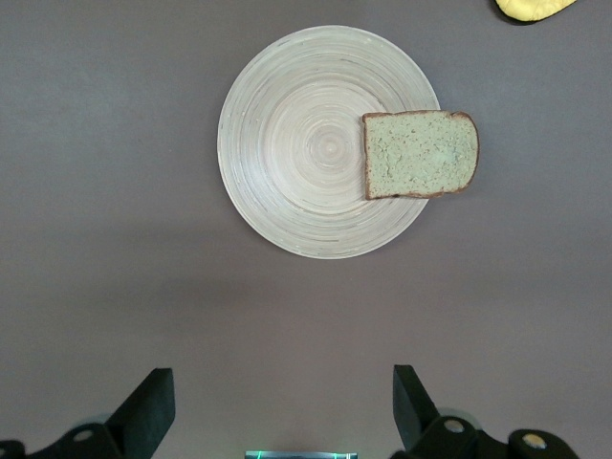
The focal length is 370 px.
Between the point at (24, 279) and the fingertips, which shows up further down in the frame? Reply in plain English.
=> In the frame, the fingertips appear further down.
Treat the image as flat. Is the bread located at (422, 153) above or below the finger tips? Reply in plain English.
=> In the image, the bread located at (422, 153) is above the finger tips.
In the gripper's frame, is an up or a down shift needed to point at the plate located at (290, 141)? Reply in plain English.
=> To aim directly at the plate located at (290, 141), the end effector must shift, in its own frame, up.
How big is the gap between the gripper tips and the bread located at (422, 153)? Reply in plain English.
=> Measured at the fingertips, my distance to the bread located at (422, 153) is 38.7 cm.
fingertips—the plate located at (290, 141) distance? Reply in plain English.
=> The separation between the fingertips and the plate measures 40.3 cm.
